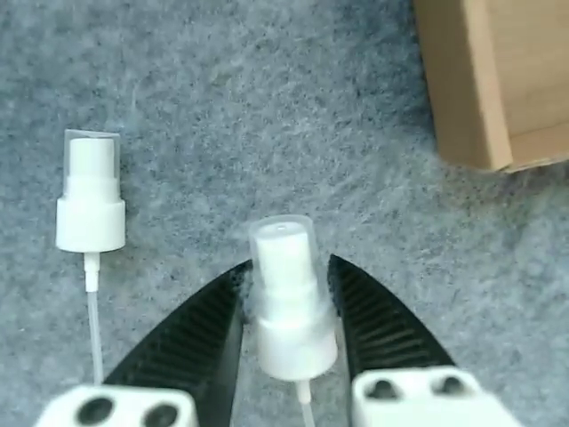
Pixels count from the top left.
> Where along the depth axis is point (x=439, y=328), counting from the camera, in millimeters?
About 162 millimeters.
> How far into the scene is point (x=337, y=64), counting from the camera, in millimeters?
About 139 millimeters.
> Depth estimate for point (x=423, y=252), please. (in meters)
About 0.155 meters.
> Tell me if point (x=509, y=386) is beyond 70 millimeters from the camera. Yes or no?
Yes.
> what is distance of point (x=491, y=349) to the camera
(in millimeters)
About 163 millimeters.
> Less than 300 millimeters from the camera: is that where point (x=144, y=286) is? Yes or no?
Yes.
